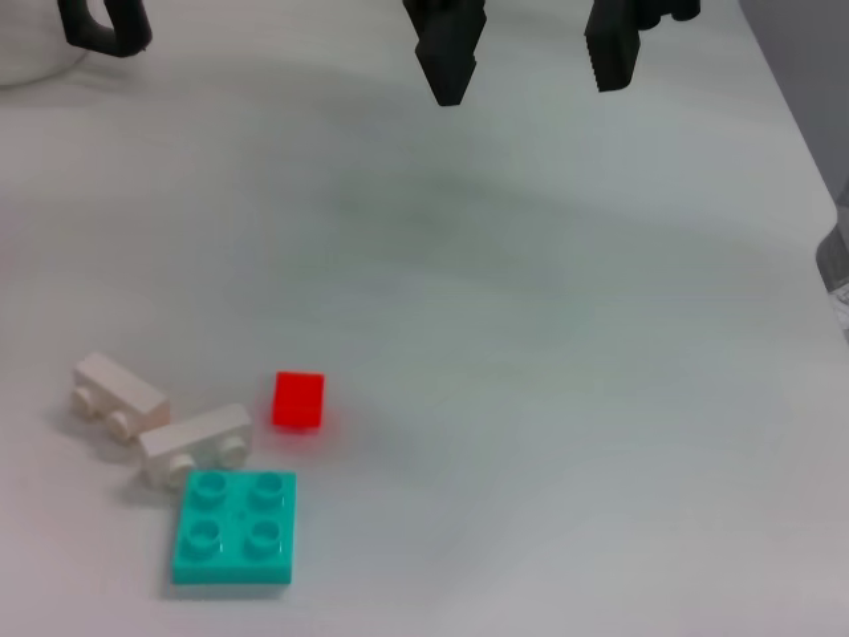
Q: Tell me the coordinates of the white blocks in the camera's frame of reference, where the axes are x right, y forward, z up, in cm.
A: -7.8, 24.8, -2.9
